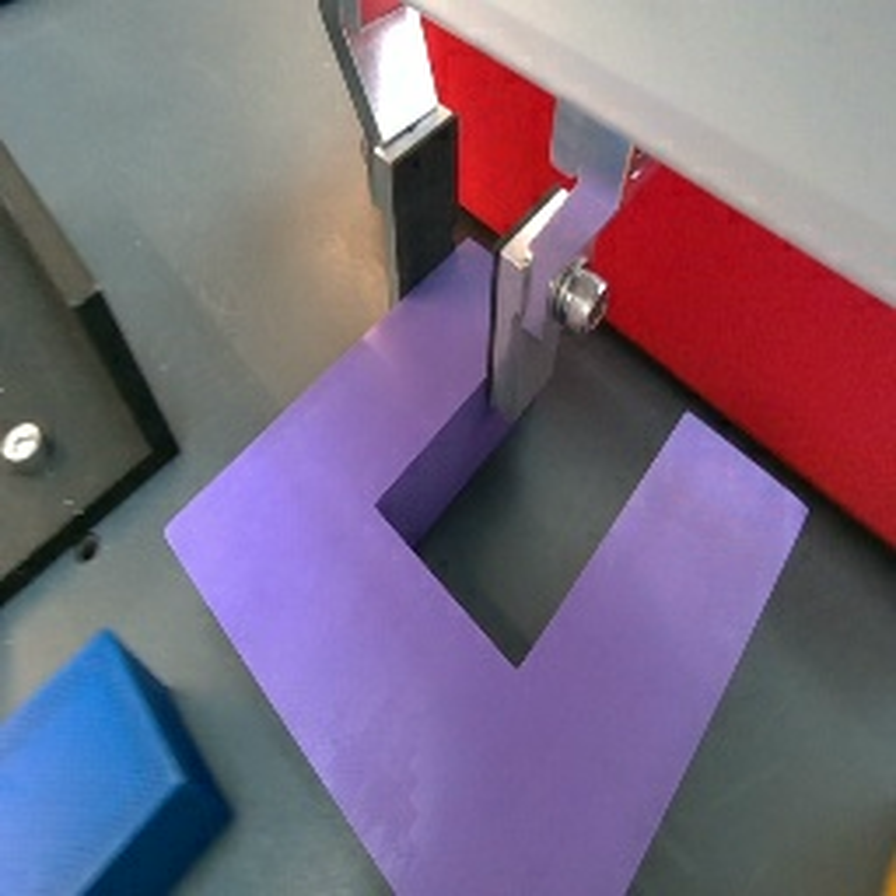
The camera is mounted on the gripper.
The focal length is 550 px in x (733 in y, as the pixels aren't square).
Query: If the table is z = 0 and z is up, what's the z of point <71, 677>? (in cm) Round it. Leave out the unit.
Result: 3
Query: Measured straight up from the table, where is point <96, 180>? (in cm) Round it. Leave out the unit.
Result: 0
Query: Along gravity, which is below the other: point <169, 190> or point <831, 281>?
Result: point <169, 190>
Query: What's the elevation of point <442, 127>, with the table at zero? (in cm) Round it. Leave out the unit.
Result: 5
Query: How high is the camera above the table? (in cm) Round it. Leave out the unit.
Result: 13
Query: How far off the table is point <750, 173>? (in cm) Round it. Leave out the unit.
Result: 9
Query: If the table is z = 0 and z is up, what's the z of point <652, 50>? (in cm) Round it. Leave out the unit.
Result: 10
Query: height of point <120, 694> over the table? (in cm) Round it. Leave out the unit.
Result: 3
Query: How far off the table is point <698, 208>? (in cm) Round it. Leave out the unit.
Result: 5
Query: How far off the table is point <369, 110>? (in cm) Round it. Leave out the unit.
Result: 6
